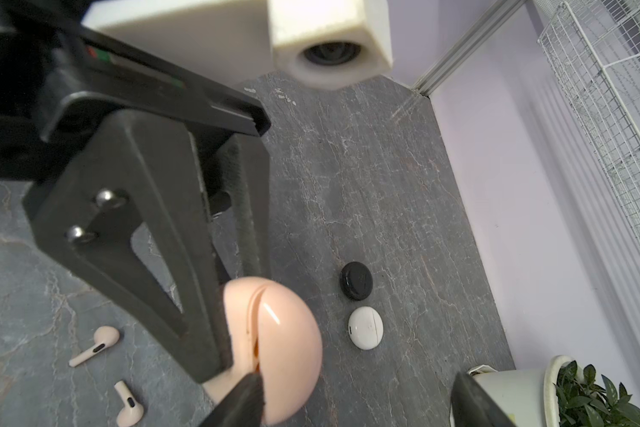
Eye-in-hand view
The arm's lateral step to align the jaws with the pale pink earbud at pixel (x=106, y=335) is 7.9 inches left.
The along-axis distance from the fingertips to the pale pink earbud at pixel (x=106, y=335) works out to 4.1 inches.
